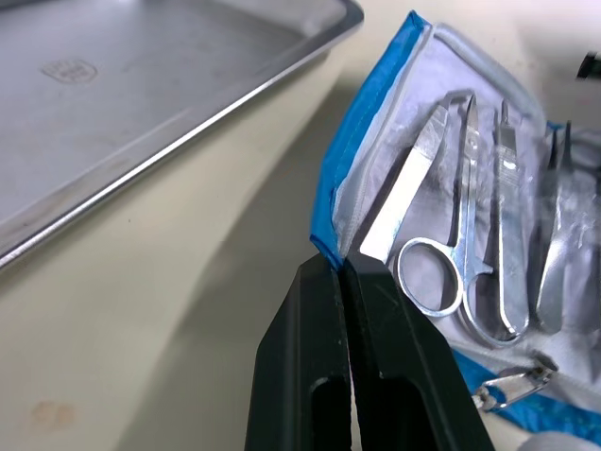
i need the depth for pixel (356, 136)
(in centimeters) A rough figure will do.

12 cm

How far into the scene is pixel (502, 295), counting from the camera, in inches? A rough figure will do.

5 in

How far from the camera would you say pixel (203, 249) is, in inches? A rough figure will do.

5 in

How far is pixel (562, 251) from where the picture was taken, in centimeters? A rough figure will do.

13 cm

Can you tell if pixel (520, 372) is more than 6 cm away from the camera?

Yes

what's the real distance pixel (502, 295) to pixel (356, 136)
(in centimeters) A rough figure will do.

7 cm

